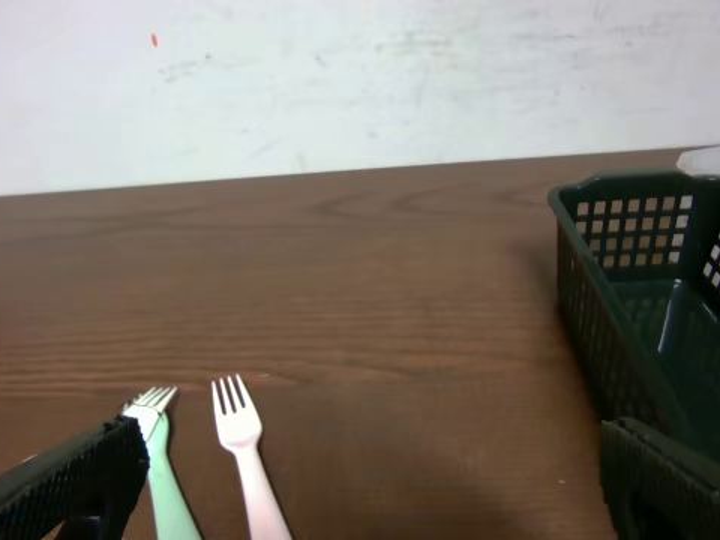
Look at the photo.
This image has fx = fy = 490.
On screen, is the dark basket at pixel <699, 279> positioned down or up compared with the white fork at pixel <236, 417>? Answer: up
If you use the dark basket at pixel <699, 279> as a reference, is the white fork at pixel <236, 417> on the left or the right in the photo? Answer: left
